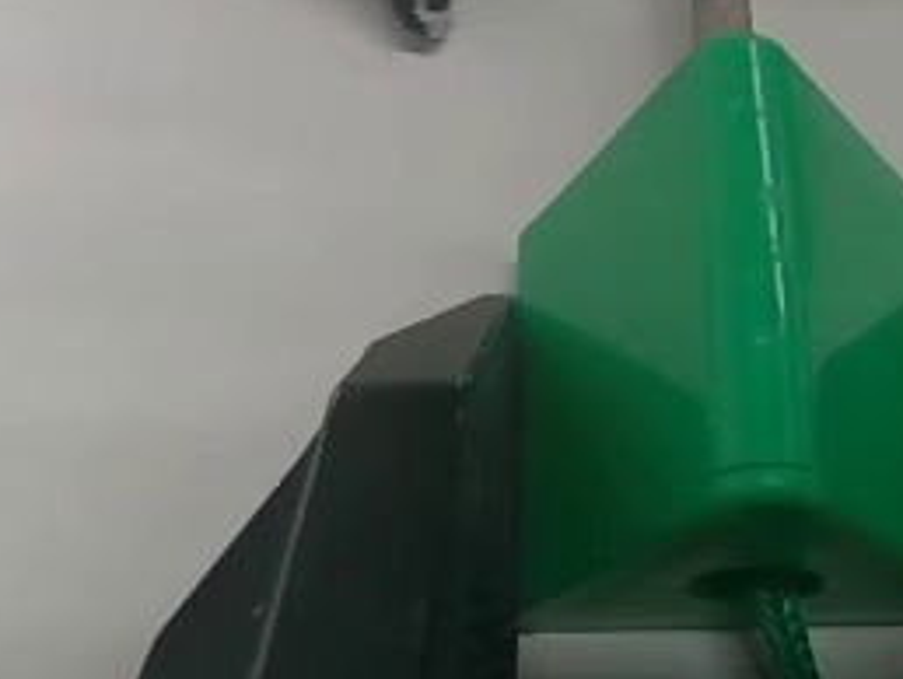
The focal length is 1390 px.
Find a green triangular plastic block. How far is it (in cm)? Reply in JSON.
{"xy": [736, 278], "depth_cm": 7.7}
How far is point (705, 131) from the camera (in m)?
0.083
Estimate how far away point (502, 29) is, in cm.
11.4
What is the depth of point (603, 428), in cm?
7.9
